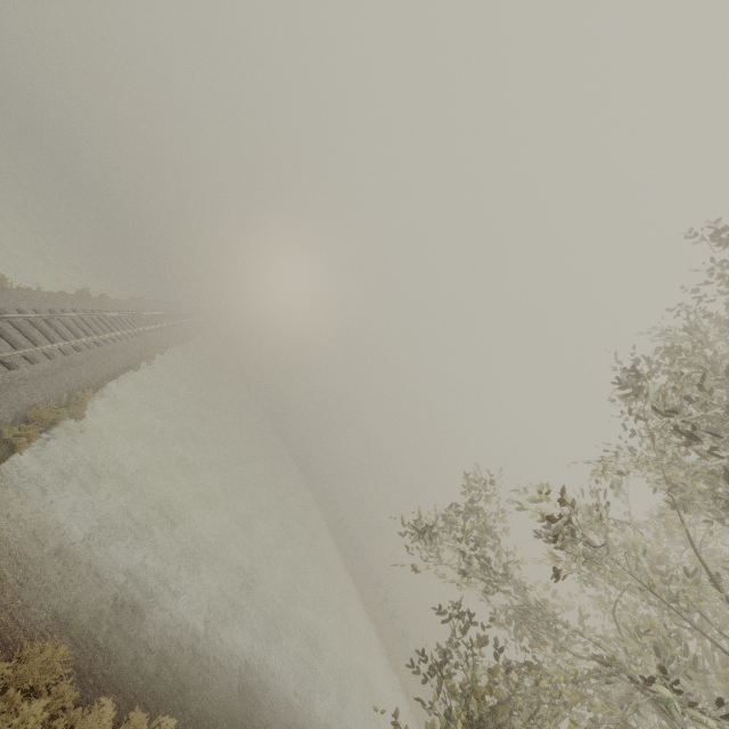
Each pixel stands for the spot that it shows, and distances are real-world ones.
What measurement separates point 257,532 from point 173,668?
13.7 meters

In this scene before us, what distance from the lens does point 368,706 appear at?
1888cm

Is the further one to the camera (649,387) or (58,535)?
(58,535)

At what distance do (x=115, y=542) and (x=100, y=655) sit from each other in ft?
12.8

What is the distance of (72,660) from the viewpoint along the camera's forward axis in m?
7.99

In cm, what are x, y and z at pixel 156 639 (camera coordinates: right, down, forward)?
(-591, 782, 1036)

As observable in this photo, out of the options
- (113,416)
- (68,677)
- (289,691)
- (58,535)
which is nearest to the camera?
(68,677)

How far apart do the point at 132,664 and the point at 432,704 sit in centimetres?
769

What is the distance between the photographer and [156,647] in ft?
33.3

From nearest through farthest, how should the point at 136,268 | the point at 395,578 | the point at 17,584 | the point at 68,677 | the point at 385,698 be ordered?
the point at 68,677 → the point at 17,584 → the point at 385,698 → the point at 395,578 → the point at 136,268

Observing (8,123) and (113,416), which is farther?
(8,123)

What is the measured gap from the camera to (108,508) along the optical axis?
12.9 metres

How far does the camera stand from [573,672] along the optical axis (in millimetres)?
8930

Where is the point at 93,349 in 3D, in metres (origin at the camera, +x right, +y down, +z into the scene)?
(-14.18, -0.81, 19.11)

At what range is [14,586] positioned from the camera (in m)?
8.09

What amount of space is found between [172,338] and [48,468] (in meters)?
30.9

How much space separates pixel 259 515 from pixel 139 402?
439 inches

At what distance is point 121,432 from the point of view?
17953mm

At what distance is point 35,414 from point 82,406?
10.2ft

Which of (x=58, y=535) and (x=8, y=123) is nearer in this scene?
(x=58, y=535)

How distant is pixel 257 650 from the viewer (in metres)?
14.1

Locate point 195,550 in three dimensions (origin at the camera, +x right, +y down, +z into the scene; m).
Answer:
(-7.27, 8.00, 15.66)
